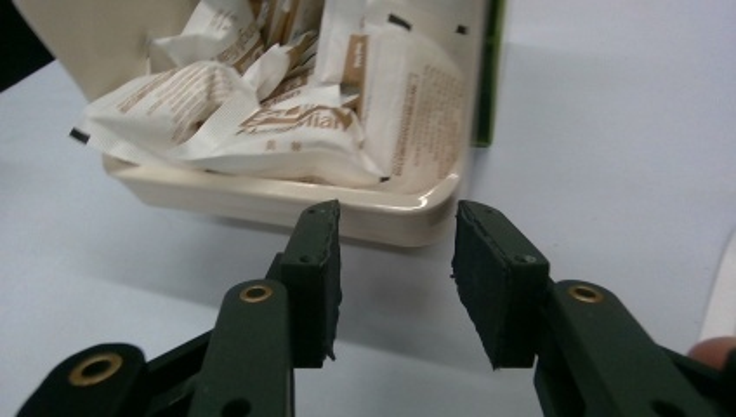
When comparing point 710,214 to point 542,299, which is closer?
point 542,299

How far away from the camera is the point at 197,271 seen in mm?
170

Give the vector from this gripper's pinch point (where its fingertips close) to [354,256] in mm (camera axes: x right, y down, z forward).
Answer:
(-14, 14, 48)

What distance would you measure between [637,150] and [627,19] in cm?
13.9

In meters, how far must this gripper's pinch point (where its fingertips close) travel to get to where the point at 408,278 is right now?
0.043

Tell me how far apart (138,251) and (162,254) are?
15mm

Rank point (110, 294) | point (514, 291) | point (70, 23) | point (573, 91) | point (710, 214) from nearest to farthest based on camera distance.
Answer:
point (514, 291) → point (70, 23) → point (710, 214) → point (110, 294) → point (573, 91)

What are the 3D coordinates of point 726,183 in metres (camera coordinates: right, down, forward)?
(0.147, -0.010, 0.154)

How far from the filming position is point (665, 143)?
17.4 centimetres

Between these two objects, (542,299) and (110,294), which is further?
(110,294)

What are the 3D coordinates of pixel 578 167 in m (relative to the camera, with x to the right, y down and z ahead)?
(0.097, -0.019, 0.172)

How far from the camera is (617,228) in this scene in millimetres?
148

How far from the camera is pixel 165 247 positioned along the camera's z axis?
0.604 ft

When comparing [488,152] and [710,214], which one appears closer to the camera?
[710,214]

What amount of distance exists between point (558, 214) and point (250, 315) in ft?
0.454

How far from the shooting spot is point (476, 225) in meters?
0.087

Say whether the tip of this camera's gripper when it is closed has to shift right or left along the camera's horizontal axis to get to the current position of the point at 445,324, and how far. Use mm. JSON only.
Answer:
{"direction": "right", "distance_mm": 19}

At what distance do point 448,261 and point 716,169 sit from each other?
0.122 meters

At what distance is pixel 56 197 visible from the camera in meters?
0.227

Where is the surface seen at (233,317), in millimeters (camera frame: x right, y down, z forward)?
(-22, 18, 61)

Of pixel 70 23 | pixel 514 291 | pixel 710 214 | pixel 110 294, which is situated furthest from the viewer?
pixel 110 294

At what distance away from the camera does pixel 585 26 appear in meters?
0.258

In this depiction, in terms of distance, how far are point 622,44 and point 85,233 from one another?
1.097 ft

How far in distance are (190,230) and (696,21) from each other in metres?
0.329

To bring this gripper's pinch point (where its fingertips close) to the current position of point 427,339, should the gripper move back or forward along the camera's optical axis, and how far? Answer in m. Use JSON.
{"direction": "forward", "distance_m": 0.019}

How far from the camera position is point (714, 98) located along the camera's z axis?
189 millimetres

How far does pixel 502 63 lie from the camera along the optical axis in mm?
243
